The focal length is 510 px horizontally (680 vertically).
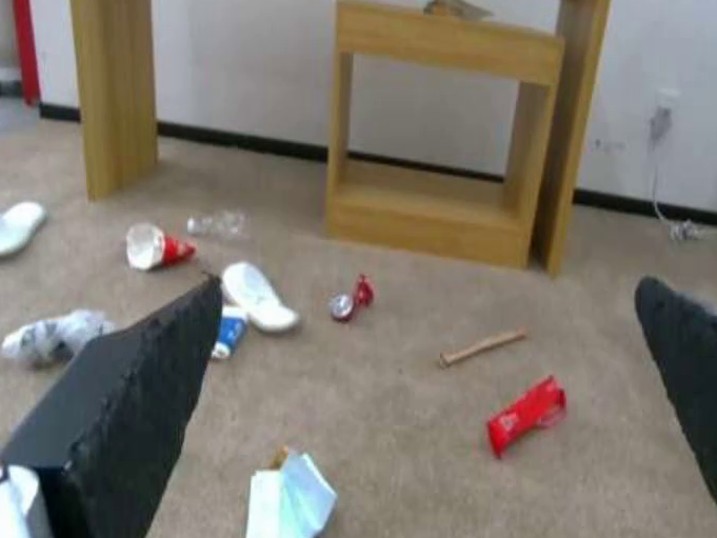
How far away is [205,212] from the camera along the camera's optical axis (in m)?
1.53

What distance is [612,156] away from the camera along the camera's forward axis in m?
1.96

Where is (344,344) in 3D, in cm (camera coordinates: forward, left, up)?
(105.4, 2.7, -11.9)

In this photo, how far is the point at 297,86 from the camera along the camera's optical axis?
78.96 inches

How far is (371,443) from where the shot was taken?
0.83m

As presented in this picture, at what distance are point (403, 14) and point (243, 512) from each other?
39.17 inches

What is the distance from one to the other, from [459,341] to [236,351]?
0.47 m

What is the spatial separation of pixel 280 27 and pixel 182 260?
967 millimetres

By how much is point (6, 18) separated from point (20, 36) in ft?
0.42

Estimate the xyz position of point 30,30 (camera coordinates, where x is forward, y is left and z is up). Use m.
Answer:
(2.166, 1.340, 0.732)

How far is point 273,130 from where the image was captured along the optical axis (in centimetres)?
206.0

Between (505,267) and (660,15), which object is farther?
(660,15)

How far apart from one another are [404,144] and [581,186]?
0.73 metres

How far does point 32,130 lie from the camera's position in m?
1.99

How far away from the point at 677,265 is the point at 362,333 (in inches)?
46.55

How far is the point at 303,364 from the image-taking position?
988 mm

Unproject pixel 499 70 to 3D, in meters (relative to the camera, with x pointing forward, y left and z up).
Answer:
(1.317, -0.372, 0.392)

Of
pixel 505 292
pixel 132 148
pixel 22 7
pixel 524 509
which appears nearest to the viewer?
pixel 524 509

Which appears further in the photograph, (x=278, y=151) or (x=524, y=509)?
(x=278, y=151)

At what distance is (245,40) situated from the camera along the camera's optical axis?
6.506ft

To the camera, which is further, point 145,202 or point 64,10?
point 64,10

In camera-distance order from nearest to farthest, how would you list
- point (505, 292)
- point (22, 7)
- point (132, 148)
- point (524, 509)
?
point (524, 509) < point (505, 292) < point (132, 148) < point (22, 7)

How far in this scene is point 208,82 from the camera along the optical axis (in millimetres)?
2038
